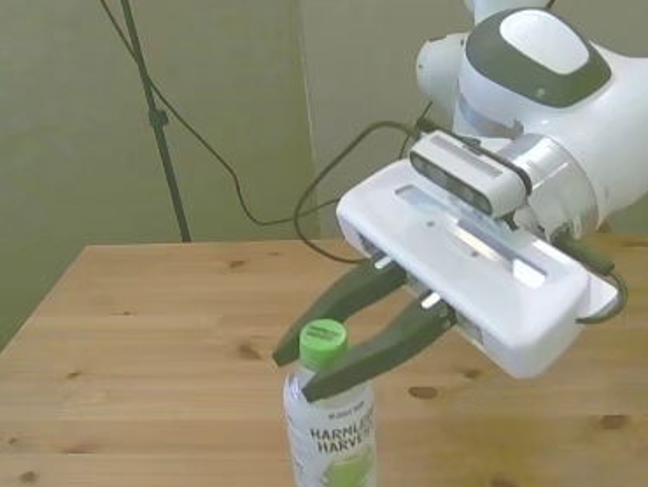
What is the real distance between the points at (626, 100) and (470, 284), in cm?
17.5
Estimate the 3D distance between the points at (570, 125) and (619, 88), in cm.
4.7
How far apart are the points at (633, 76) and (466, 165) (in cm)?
13.7
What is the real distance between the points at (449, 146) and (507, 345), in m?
0.175
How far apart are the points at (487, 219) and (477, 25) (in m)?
0.158
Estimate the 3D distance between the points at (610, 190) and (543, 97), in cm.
7.8
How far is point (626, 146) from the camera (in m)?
0.458
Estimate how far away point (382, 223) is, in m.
0.477
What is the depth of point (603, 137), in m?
0.458
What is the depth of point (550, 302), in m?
0.397
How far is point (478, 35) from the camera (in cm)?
49.1
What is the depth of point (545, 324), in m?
0.387
